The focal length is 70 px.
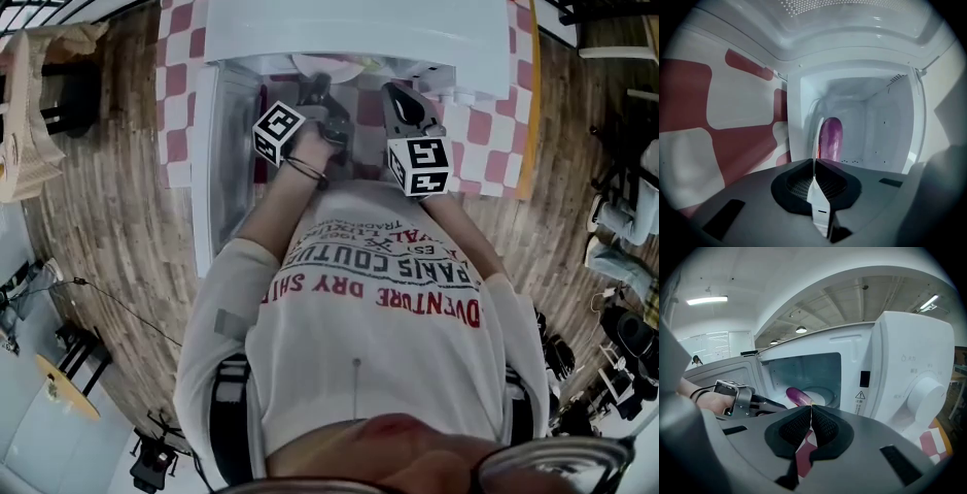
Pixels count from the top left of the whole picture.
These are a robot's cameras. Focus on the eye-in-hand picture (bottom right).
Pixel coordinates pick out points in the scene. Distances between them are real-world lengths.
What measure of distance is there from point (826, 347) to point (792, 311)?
3.916 metres

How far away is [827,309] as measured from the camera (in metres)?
3.152

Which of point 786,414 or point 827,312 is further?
point 827,312

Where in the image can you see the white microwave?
(909, 387)

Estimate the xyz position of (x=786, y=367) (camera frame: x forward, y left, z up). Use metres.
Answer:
(0.375, 0.140, 0.010)

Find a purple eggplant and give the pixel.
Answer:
(796, 396)

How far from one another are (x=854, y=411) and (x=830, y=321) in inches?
216.56

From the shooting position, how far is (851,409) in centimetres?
9.4

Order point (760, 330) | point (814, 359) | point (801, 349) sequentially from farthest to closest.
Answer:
point (760, 330) > point (814, 359) > point (801, 349)

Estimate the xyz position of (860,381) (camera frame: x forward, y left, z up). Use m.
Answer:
(0.082, -0.061, -0.016)

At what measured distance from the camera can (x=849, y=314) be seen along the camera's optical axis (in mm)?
3494

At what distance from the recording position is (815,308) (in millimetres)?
3040

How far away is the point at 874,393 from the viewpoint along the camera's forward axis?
0.066 m

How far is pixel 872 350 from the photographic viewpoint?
6.7 centimetres

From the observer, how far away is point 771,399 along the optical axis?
28.1cm

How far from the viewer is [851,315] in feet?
11.629

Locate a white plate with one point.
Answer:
(818, 398)

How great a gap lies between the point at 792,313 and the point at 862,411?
423.1cm

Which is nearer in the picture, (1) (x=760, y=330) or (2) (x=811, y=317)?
(1) (x=760, y=330)

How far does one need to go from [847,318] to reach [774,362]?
5.398 m
